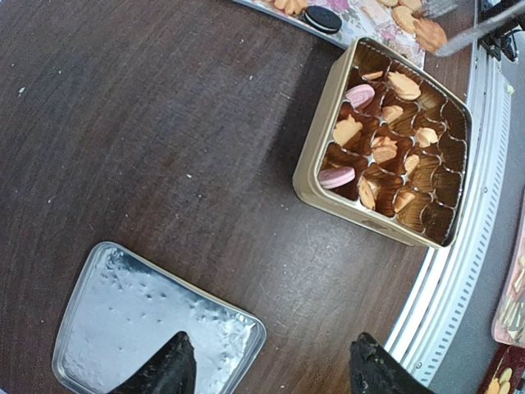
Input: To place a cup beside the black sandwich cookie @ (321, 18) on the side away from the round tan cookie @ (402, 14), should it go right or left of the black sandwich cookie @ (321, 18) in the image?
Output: Left
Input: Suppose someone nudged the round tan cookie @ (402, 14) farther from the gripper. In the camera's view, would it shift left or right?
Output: Right
